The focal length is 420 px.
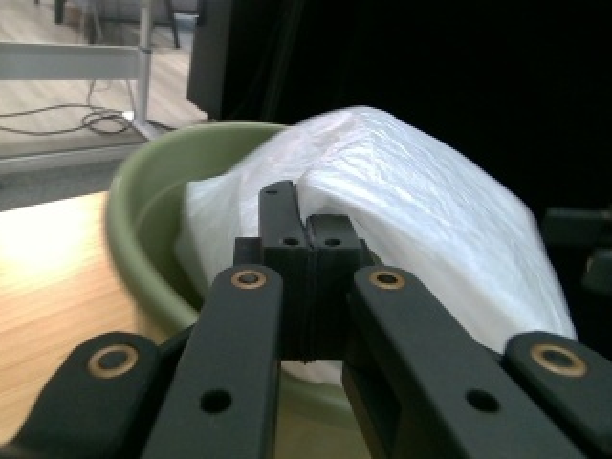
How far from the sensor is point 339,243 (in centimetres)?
9.2

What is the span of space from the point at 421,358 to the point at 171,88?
2848 mm

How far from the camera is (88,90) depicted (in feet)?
7.293

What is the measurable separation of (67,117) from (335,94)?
131.6 centimetres

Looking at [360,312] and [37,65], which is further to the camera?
[37,65]

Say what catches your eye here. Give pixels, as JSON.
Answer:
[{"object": "sheet", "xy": [421, 192]}]

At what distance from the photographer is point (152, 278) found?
13.8 centimetres

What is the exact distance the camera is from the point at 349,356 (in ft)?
0.277

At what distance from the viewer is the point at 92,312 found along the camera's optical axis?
352 mm

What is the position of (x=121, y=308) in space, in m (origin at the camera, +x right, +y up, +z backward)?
(-0.169, -0.072, -0.365)

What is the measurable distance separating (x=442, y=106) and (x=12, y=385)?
4.254 feet

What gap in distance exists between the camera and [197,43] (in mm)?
1946

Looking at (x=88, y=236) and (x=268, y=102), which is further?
(x=268, y=102)

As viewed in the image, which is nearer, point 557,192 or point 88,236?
point 88,236

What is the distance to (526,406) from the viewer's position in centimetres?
5.1

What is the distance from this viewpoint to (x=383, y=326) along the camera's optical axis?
0.217ft

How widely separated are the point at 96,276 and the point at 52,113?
1949mm

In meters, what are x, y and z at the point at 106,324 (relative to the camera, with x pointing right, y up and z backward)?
(-0.174, -0.082, -0.346)
